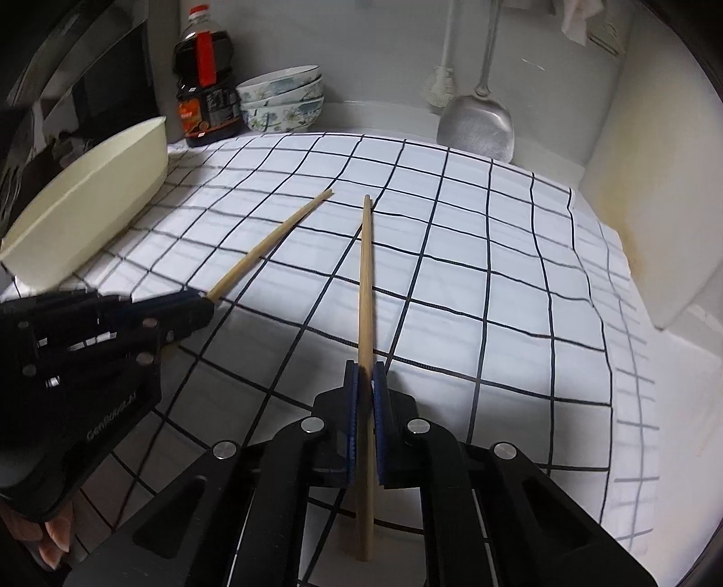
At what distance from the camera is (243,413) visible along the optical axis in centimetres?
11.4

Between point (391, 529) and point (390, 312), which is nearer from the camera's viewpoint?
point (391, 529)

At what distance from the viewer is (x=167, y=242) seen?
18.5 centimetres

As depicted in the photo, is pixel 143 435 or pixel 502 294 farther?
pixel 502 294

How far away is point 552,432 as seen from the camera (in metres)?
0.107

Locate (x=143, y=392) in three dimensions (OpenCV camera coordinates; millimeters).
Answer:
(-77, 30, 72)

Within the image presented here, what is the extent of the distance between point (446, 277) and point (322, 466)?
5.37 inches

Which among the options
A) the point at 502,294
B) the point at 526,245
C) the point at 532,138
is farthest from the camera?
the point at 532,138

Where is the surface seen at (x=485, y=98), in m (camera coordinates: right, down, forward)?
(0.144, -0.247, 0.233)

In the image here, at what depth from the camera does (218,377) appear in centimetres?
12.3

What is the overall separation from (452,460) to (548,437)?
0.283 feet

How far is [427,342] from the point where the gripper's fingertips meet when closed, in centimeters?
3.9

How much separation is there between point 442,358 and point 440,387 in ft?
0.052

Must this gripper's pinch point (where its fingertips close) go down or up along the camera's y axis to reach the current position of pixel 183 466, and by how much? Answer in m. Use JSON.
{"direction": "down", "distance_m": 0.037}

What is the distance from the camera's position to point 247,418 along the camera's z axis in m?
0.112

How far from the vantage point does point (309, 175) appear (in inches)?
9.59

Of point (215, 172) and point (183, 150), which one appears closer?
point (215, 172)

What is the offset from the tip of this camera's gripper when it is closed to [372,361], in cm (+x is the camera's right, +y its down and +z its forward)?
(0.3, -1.1, 0.1)

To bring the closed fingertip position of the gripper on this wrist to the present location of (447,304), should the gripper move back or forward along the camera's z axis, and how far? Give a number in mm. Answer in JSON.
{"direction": "forward", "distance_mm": 27}

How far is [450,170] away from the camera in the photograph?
24.1 cm

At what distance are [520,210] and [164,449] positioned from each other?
317 millimetres

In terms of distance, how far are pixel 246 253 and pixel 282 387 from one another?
10.0 cm

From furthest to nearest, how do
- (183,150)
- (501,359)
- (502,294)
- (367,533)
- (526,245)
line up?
(183,150), (526,245), (502,294), (501,359), (367,533)

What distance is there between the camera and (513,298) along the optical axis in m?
0.158

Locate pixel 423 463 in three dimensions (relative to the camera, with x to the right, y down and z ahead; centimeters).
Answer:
(1.7, 4.2, 6.7)

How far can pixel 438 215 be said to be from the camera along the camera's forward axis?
8.24 inches

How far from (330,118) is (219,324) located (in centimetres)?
37.1
